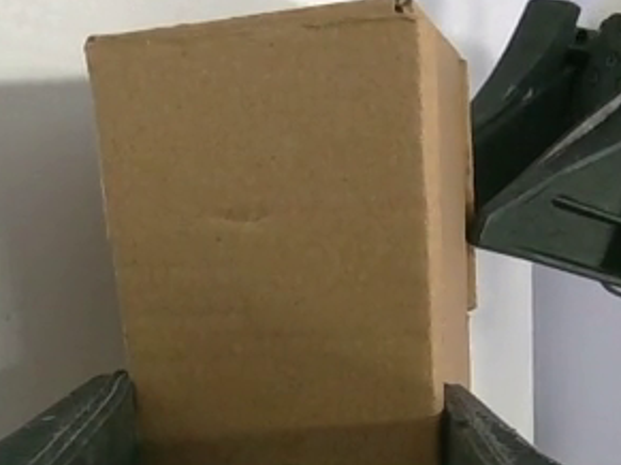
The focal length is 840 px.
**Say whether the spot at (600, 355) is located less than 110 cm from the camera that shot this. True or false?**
true

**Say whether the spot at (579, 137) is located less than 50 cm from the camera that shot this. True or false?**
true

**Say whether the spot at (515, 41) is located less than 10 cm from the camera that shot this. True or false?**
false

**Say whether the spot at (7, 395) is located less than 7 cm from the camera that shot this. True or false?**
false

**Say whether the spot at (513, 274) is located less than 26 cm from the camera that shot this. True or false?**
false

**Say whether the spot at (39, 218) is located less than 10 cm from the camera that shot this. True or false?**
false

